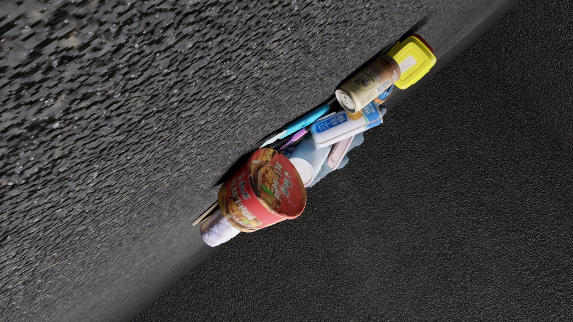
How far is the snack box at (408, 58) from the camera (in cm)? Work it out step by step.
Edge pixels: (394, 84), (432, 50)
True size across the line of sight ≈ 10.2 cm
Size in pixels = √((432 - 394)² + (84 - 50)²) = 51 px
Focal length ≈ 410 px
Distance from the camera = focal length × true size / size in pixels = 410 × 10.2 / 51 = 82.0 cm
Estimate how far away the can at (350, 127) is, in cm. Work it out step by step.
Edge pixels: (312, 137), (379, 109)
True size across the line of sight ≈ 14.0 cm
Size in pixels = √((379 - 312)² + (137 - 109)²) = 73 px
Distance from the camera = focal length × true size / size in pixels = 410 × 14.0 / 73 = 78.6 cm
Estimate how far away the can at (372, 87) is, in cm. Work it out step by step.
Edge pixels: (340, 105), (396, 62)
True size across the line of sight ≈ 13.1 cm
Size in pixels = √((396 - 340)² + (105 - 62)²) = 71 px
Distance from the camera = focal length × true size / size in pixels = 410 × 13.1 / 71 = 75.6 cm
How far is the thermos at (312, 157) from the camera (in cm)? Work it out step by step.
Edge pixels: (329, 145), (305, 187)
True size across the line of sight ≈ 10.2 cm
Size in pixels = √((329 - 305)² + (187 - 145)²) = 48 px
Distance from the camera = focal length × true size / size in pixels = 410 × 10.2 / 48 = 87.1 cm
